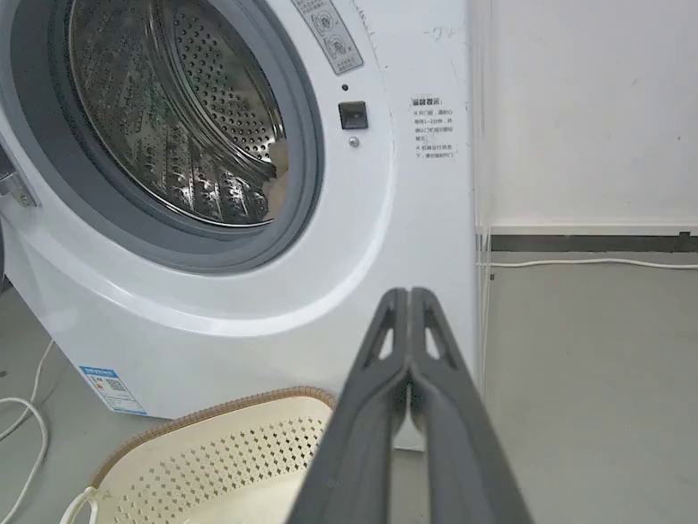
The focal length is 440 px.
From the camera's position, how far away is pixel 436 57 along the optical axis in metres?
0.302

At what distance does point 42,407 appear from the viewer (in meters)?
0.852

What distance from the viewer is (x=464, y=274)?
394 mm

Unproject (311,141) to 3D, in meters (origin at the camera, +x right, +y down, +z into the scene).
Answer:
(-0.033, -0.104, 0.387)

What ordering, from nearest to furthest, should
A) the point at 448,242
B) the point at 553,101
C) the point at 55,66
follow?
the point at 448,242, the point at 55,66, the point at 553,101

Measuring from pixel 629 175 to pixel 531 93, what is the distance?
251mm

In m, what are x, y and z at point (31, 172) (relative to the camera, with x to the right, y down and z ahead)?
(-0.349, -0.099, 0.516)

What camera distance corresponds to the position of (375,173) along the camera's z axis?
38.5cm

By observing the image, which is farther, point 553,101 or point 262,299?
point 553,101

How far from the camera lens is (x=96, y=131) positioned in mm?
560

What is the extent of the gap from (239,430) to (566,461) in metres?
0.439

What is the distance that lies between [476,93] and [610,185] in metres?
0.641

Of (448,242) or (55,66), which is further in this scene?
(55,66)

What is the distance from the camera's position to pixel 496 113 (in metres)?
0.808

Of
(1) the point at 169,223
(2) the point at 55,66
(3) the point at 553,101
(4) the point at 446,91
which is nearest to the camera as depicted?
(4) the point at 446,91

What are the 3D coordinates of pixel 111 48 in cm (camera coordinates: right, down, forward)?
(-29.0, -26.1, 56.9)

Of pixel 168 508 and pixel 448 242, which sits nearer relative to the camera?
pixel 448 242

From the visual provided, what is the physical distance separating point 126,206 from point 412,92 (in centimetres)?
39.2

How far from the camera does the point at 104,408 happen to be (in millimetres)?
818

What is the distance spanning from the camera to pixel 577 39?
702 mm

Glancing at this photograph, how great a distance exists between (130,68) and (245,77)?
0.624ft

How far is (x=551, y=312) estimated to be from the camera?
0.795 m

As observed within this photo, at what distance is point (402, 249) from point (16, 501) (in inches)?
28.71
